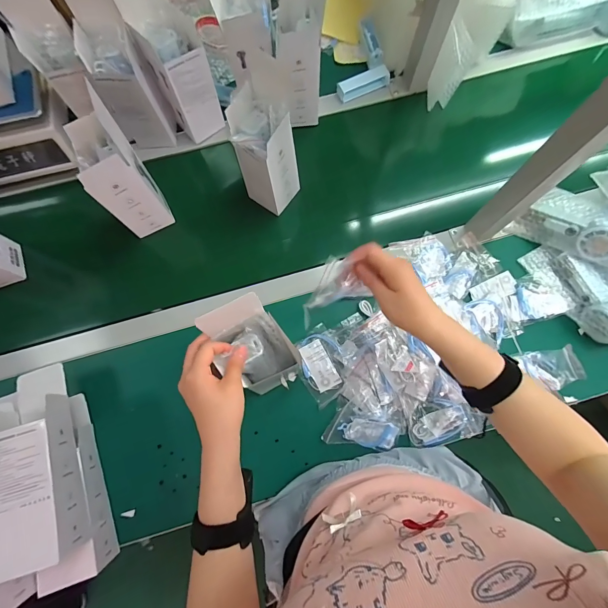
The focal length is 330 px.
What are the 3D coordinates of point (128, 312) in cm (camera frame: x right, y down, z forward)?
(-55.9, 2.8, 106.8)

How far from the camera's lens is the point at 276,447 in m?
0.531

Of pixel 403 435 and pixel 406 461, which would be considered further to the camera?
pixel 403 435

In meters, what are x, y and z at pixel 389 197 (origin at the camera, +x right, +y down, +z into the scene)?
(0.283, -0.352, 1.111)

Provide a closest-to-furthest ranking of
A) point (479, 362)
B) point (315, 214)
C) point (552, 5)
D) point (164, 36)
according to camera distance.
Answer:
point (479, 362) → point (164, 36) → point (552, 5) → point (315, 214)

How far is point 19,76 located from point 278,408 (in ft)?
2.313

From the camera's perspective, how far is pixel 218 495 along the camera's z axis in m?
0.325

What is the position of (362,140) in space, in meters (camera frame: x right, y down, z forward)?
(0.160, -0.443, 0.908)

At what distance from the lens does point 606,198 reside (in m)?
0.545

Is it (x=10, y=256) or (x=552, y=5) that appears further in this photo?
(x=552, y=5)

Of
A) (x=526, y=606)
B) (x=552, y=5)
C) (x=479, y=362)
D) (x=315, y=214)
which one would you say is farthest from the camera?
(x=315, y=214)

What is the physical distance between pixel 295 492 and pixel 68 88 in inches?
27.58

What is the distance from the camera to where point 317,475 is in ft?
1.558

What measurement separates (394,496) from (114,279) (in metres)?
1.011

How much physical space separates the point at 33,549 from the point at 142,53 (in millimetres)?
693

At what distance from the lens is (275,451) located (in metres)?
0.530

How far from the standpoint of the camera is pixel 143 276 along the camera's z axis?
1.093 m

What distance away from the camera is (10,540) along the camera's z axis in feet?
1.246

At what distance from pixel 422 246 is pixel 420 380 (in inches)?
8.99

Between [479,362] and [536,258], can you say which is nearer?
[479,362]

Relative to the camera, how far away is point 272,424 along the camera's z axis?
0.539 metres

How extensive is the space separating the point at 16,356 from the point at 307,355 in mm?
1181

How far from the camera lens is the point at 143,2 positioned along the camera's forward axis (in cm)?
46.5
